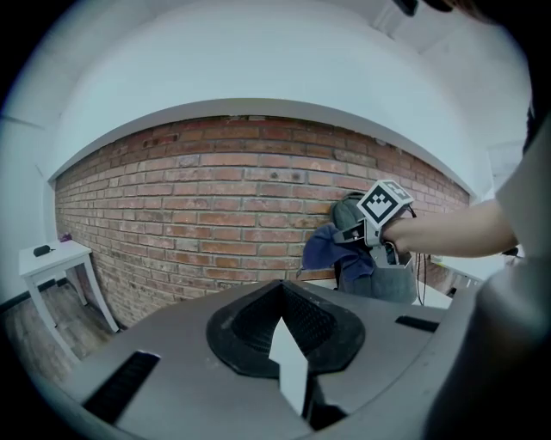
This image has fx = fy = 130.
Work out which of the surface at (187, 293) and the surface at (350, 208) is closer to the camera. Answer: the surface at (350, 208)
What distance is the surface at (305, 203) from the camera at? (in cm) Answer: 49.5 centimetres
whats closer to the camera the surface at (221, 115) or the surface at (357, 218) Answer: the surface at (357, 218)
Compute the depth of the surface at (251, 281) in camera coordinates. (in cm) Answer: 50.7 centimetres
I'd like the distance from the camera to the surface at (360, 144). (in cm) Answer: 48.7 centimetres
